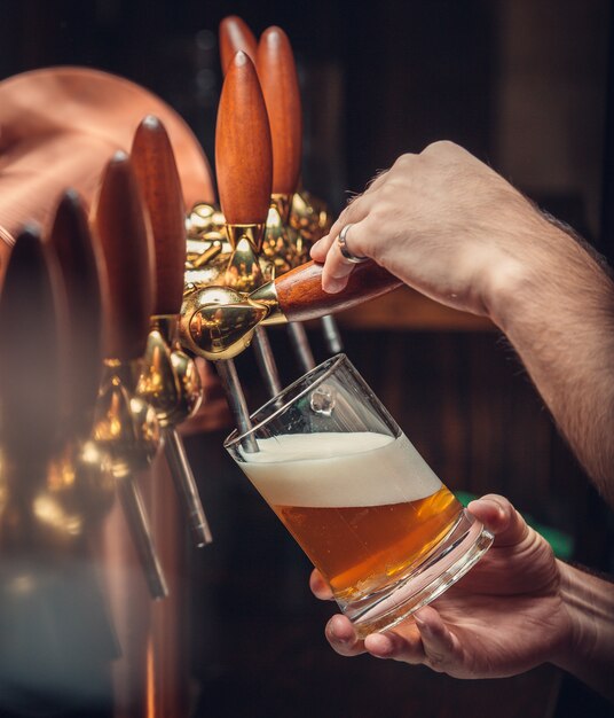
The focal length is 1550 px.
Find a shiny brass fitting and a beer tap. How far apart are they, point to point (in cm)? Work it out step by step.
Shiny brass fitting: at (125, 420), depth ≈ 78.0 cm
Beer tap: at (127, 351), depth ≈ 74.2 cm
Offset in the image plane ≈ 3.5 cm
Depth offset = 78.0 - 74.2 = 3.8 cm
Straight-line distance = √(offset in the image plane² + depth offset²) = √(3.5² + 3.8²) = 5.2 cm
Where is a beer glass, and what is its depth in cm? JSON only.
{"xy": [357, 497], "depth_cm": 88.1}
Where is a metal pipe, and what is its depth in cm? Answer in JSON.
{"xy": [142, 537], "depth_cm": 85.5}
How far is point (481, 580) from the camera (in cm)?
111.8
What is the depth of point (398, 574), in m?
0.901
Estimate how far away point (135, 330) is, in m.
0.734
